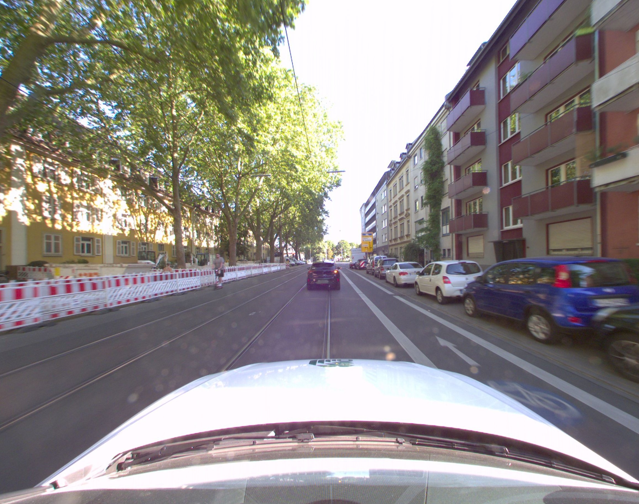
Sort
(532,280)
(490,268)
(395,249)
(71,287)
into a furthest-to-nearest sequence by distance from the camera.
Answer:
(395,249)
(71,287)
(490,268)
(532,280)

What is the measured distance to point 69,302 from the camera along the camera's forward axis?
9.15m

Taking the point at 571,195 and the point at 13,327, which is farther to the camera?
the point at 571,195

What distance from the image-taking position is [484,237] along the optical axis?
1850cm

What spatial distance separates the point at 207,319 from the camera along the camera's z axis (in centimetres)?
693

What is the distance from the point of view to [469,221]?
18.4 meters

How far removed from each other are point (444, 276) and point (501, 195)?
11875 millimetres

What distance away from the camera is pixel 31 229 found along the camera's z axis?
20.7 meters

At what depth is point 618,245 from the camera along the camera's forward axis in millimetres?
9316

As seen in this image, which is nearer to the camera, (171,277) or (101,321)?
(101,321)

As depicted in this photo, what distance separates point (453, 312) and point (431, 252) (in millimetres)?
21456

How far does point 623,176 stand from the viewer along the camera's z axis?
319 inches

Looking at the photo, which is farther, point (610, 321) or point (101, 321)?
point (101, 321)

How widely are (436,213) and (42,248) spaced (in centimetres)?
3282

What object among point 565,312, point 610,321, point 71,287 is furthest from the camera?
point 71,287

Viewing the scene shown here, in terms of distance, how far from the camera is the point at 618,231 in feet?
30.6

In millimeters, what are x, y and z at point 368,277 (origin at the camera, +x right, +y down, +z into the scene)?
(4100, 2101, 21906)

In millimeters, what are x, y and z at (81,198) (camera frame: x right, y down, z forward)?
(-21174, -4717, 24751)

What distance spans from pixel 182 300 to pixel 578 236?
17056 millimetres

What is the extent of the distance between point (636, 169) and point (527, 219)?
7.01 meters

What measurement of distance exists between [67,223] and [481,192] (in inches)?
1310

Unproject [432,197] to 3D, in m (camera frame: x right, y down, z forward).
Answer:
(10.86, -5.14, 25.33)

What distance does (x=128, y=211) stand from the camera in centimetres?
3036
